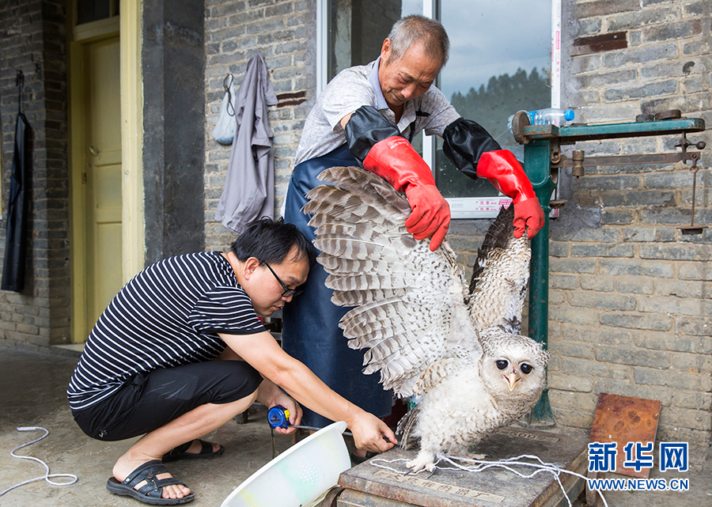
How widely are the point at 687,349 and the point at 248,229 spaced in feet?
7.03

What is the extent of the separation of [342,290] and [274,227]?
41 centimetres

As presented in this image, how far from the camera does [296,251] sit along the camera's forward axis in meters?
2.16

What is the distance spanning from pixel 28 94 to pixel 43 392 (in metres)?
2.70

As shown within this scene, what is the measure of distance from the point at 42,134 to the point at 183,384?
11.9 feet

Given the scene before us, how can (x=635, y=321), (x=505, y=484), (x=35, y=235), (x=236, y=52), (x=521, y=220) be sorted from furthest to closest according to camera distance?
(x=35, y=235) > (x=236, y=52) > (x=635, y=321) > (x=521, y=220) > (x=505, y=484)

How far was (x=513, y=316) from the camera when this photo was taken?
6.82ft

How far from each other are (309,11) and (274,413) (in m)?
2.63

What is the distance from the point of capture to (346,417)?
2018 millimetres

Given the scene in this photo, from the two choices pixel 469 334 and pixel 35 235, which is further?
pixel 35 235

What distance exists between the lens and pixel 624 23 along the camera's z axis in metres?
2.77

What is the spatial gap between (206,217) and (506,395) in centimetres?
296

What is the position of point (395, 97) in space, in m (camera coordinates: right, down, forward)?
(0.15, -0.60, 2.19)

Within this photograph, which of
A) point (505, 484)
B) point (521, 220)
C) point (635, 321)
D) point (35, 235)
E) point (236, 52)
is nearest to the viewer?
point (505, 484)

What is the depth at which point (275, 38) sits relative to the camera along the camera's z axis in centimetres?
382

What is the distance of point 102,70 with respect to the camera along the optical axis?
4.99 meters

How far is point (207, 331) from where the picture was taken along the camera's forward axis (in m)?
2.12

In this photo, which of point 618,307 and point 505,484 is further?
point 618,307

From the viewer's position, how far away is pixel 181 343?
2.29m

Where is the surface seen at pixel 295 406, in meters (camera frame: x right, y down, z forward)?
(-0.26, 0.66, 2.43)

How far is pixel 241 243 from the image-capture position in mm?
2262

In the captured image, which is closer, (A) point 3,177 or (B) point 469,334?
(B) point 469,334

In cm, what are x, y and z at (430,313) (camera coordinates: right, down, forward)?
(25, 20, 192)
